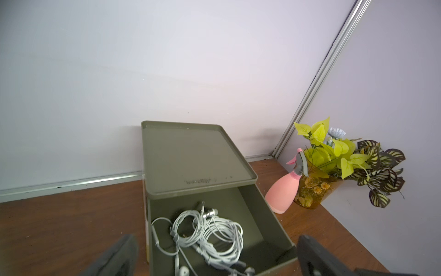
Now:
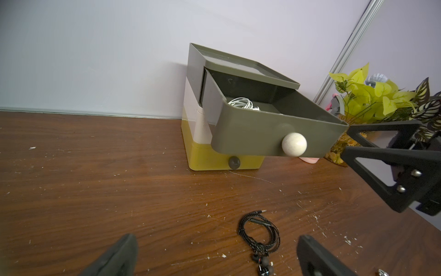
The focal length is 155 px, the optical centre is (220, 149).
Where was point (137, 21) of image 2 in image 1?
[77, 97]
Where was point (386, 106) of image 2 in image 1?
[344, 169]
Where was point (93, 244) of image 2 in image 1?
out of view
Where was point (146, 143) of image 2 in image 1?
[98, 231]
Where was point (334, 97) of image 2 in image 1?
[298, 153]
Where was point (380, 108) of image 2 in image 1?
[340, 165]
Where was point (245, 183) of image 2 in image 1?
hidden
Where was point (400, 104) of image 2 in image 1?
[356, 166]
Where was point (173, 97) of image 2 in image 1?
[133, 158]
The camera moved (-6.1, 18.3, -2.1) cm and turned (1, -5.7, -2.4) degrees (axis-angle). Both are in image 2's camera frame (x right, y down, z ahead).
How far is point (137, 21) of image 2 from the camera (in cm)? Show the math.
Same point in image 1: (77, 97)
Lens distortion: small, but non-square pixels can throw off triangulation
Depth ~ 37.8 cm
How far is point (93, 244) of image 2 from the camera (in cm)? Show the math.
Same point in image 1: out of view, so can't triangulate
Depth ~ 21.2 cm
